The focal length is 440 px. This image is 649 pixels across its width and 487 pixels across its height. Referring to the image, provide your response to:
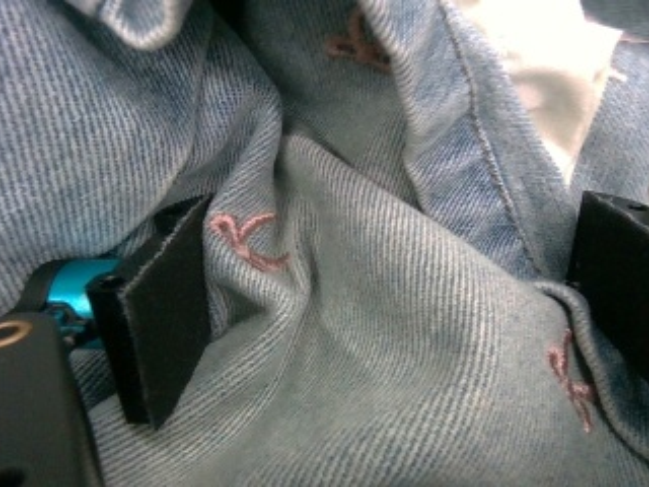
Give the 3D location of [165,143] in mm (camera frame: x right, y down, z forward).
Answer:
(-32, -20, 92)

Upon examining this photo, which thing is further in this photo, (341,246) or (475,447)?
(341,246)

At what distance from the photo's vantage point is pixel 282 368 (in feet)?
0.298

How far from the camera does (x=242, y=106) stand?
0.101 meters

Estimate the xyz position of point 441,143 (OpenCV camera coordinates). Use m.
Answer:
(0.026, -0.022, 0.095)

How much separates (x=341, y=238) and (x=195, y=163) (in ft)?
0.117

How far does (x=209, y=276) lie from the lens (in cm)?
9.5

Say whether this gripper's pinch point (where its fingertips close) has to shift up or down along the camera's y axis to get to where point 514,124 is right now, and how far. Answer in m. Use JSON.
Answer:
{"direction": "up", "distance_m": 0.033}

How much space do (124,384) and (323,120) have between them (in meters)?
0.069

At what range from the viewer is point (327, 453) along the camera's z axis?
0.071 metres

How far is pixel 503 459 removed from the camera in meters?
0.068

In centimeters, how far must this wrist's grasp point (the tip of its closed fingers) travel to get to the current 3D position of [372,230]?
2.9

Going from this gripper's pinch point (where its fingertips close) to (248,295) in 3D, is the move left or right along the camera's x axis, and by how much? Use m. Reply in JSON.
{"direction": "left", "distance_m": 0.035}

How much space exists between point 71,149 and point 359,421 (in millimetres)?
71

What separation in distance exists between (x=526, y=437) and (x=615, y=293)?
3.8 centimetres

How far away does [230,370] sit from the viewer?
8.8 cm

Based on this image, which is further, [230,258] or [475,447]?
[230,258]

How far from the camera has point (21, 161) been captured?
8.2 cm

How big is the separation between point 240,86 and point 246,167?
0.018 m

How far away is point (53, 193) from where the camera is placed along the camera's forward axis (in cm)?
8.6

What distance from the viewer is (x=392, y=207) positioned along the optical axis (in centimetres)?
8.7

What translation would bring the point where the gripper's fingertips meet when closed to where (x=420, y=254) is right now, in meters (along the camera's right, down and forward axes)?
(-0.001, -0.004, -0.031)

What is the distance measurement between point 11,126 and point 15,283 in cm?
3.0

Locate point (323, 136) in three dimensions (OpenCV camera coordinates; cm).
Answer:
(0.0, -2.6, 10.8)
